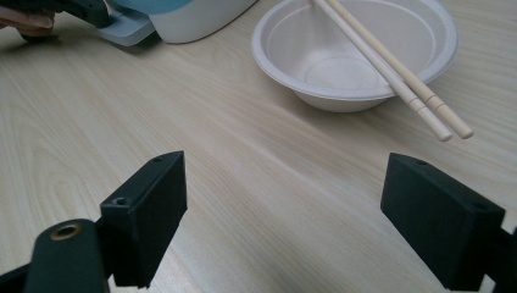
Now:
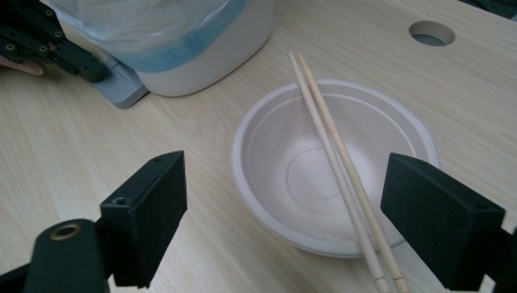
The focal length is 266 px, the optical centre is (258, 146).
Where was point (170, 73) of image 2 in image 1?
[182, 12]
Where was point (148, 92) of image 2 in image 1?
[161, 41]
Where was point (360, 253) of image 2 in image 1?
[391, 92]
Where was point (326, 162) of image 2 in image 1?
[341, 67]
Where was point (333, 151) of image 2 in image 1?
[349, 27]
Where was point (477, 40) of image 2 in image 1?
out of view
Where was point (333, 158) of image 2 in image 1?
[350, 30]
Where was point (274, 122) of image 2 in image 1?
[287, 31]
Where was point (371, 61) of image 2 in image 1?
out of view
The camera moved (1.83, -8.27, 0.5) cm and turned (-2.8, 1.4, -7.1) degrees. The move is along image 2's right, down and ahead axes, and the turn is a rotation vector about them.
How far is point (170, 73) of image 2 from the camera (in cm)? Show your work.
In image 1: (182, 12)
Lens distortion: small
With the camera's turn undone = (182, 12) rotated by (2.8, -1.4, 7.1) degrees = (191, -15)
Disparity in y = -15 - 73 = -88 px
Pixels from centre = -15 - 146 = -161 px
Depth = (focal length · move down - pixels from centre · move ahead) / disparity = (266 · (-8.27) - (-161) · 0.5) / (-88) = (-2199.82 - (-80.5)) / (-88) = -2119.32 / (-88) = 24.1 cm
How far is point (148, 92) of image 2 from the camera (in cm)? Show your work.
In image 1: (161, 41)
Lens distortion: small
With the camera's turn undone = (161, 41) rotated by (2.8, -1.4, 7.1) degrees = (166, 13)
Disparity in y = 13 - 92 = -79 px
Pixels from centre = 13 - 146 = -133 px
Depth = (focal length · move down - pixels from centre · move ahead) / disparity = (266 · (-8.27) - (-133) · 0.5) / (-79) = (-2199.82 - (-66.5)) / (-79) = -2133.32 / (-79) = 27.0 cm
